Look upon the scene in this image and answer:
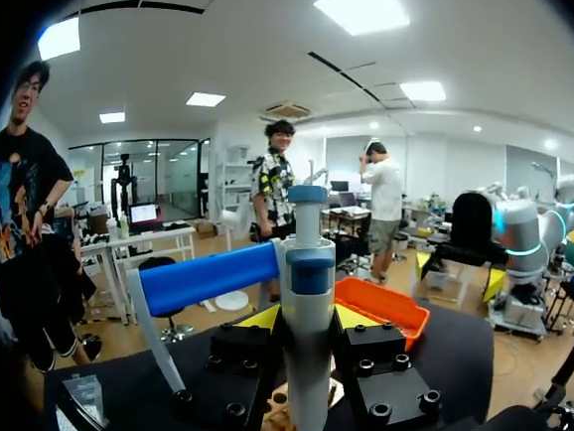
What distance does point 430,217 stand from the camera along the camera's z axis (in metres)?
2.23

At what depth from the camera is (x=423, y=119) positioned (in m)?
3.14

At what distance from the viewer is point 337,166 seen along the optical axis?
5895 mm

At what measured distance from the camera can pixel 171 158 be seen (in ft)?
16.47

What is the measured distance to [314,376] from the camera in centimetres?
7.7

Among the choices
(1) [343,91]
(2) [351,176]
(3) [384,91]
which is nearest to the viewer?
(3) [384,91]

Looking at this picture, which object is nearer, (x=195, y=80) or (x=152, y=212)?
(x=152, y=212)

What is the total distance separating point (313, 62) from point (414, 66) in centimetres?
121.5

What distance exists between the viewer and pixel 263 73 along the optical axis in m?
2.41

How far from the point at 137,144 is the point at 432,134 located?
24.220ft

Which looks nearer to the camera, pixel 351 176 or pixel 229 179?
pixel 229 179

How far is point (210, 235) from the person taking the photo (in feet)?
13.89

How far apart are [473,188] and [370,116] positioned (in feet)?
9.24

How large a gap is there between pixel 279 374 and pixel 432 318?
0.50 m

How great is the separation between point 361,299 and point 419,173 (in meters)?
4.86

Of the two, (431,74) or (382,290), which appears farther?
(431,74)

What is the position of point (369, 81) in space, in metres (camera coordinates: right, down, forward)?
(1.110, -1.913, 2.375)

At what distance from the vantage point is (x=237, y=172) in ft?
15.92

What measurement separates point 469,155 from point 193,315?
5.69 metres

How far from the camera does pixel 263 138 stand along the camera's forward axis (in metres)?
5.15

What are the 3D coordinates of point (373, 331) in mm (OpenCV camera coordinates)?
(35, 48, 72)

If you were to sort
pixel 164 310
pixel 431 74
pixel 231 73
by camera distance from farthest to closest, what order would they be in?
pixel 231 73 → pixel 431 74 → pixel 164 310

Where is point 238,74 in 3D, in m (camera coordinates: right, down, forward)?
(-0.707, -1.951, 2.405)
